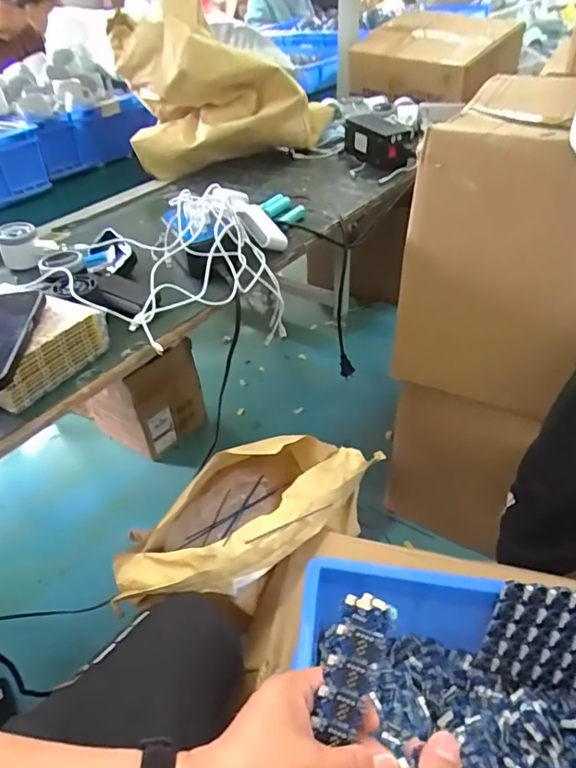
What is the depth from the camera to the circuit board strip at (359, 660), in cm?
36.3
